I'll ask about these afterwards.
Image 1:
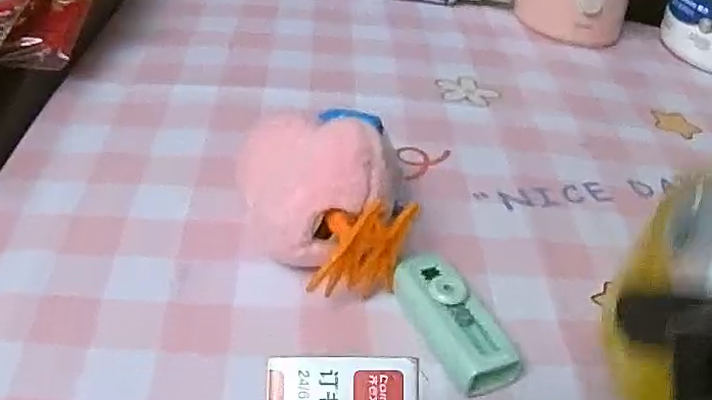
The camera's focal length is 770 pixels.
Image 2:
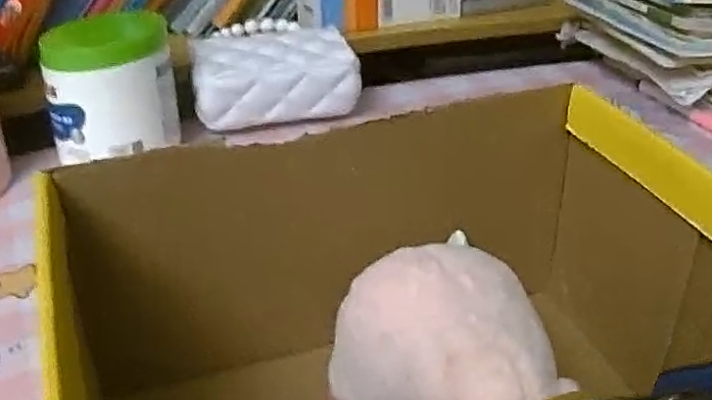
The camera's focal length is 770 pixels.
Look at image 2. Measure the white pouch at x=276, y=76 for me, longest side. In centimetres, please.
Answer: 12.6 cm.
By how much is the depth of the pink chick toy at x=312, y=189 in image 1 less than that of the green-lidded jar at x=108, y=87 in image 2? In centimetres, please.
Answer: 18.5 cm.
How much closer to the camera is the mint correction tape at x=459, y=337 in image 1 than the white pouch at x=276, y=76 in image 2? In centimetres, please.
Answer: 26.5 cm.
